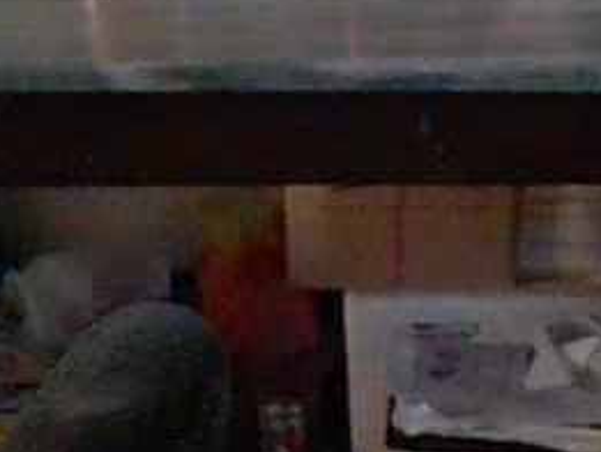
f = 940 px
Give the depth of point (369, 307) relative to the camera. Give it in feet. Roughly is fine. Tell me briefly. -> Depth: 4ft.
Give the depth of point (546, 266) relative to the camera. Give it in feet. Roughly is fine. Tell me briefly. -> Depth: 4ft.
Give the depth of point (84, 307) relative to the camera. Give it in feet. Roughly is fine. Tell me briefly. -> Depth: 4ft.
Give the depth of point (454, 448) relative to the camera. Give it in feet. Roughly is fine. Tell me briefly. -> Depth: 3ft.
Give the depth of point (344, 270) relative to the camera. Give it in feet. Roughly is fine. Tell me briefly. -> Depth: 4ft.
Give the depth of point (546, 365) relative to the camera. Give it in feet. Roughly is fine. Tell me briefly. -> Depth: 3ft.
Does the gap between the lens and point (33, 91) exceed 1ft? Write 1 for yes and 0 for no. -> 1
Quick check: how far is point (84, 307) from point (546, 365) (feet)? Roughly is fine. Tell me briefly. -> Close to 2ft.
